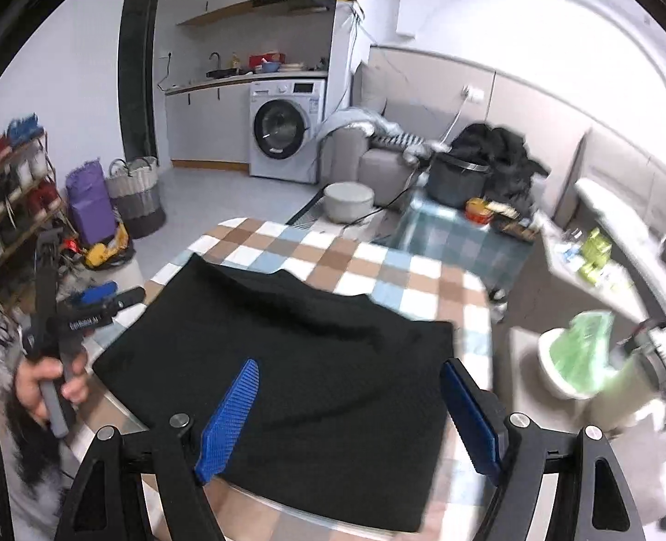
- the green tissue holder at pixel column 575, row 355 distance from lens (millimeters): 305
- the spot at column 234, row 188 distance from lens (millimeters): 2260
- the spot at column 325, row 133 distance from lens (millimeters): 1922
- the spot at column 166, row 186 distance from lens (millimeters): 2344
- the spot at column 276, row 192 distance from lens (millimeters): 2204
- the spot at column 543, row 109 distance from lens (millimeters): 1759
